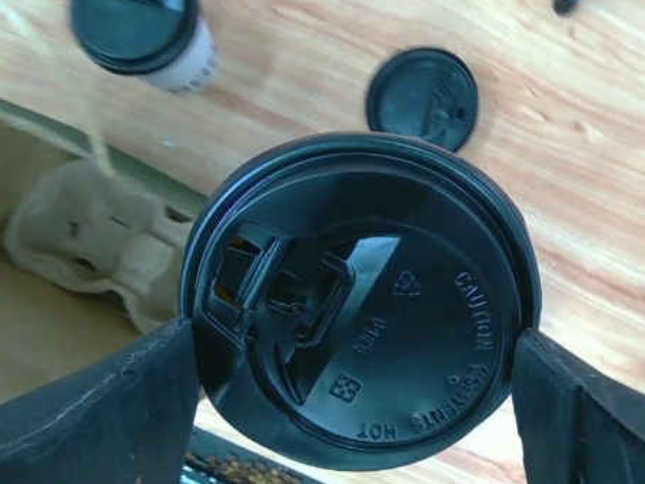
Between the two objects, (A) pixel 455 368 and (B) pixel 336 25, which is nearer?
(A) pixel 455 368

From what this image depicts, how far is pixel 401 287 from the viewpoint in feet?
0.469

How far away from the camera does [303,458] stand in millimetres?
153

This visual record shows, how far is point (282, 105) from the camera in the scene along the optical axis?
539mm

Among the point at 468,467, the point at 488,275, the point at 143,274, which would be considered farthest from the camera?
the point at 468,467

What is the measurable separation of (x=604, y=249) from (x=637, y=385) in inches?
4.78

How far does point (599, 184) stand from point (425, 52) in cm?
18.9

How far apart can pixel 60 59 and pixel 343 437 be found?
51.1cm

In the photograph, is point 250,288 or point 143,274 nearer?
point 250,288

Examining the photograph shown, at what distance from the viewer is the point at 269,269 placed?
143 millimetres

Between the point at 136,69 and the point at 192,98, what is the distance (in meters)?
0.112

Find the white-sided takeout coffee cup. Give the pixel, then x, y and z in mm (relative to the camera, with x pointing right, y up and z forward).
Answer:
(136,10), at (-124, 156, 430)

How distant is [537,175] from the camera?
51.8 cm

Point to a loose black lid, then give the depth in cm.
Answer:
(422, 96), 50.0 cm

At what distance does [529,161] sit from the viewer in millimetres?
519

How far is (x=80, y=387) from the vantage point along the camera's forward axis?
0.102 m

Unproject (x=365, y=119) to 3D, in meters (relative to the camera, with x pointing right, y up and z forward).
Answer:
(0.038, 0.105, 0.532)

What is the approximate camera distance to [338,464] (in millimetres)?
153

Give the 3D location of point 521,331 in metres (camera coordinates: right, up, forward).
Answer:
(0.046, -0.021, 0.137)
